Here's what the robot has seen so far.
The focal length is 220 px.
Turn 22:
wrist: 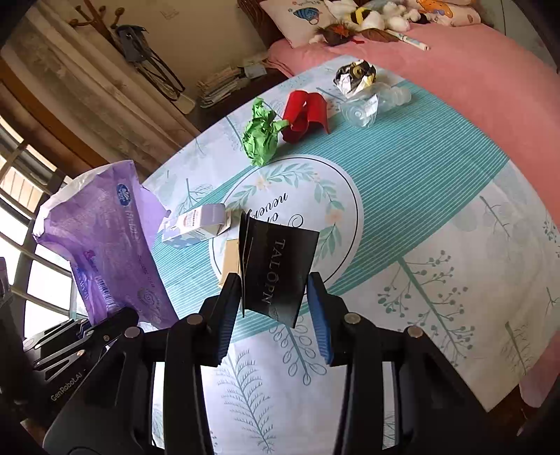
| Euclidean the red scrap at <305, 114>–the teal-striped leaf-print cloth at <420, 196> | 19 cm. |
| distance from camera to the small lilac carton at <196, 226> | 27 cm. |
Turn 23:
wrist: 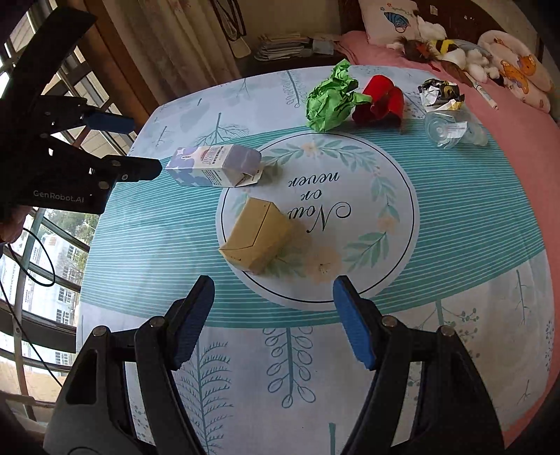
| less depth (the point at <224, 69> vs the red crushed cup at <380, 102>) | The red crushed cup at <380, 102>. |
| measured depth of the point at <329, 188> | 21 cm. |
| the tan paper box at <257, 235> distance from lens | 17 cm. |
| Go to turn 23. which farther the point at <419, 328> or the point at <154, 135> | The point at <154, 135>. |
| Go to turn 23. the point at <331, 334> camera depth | 14 cm. |
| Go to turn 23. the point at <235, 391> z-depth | 13 cm. |
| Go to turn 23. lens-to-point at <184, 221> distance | 22 cm. |
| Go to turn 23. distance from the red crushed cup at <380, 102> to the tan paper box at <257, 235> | 21 cm. |
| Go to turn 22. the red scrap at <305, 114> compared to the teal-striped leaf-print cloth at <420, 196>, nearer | The teal-striped leaf-print cloth. |
